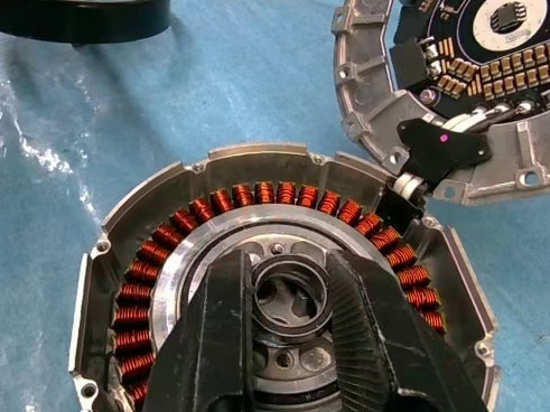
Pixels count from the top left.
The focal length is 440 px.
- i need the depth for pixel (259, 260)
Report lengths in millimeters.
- Roughly 110 mm from the viewpoint.
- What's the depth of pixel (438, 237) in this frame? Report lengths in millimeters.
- Depth: 115 mm.
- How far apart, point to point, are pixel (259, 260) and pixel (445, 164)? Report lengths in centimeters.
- That's roughly 5.3 cm.
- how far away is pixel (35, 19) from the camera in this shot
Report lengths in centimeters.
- That's 15.6 cm.
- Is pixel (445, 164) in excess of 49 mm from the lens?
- Yes.
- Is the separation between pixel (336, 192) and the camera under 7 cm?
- No.
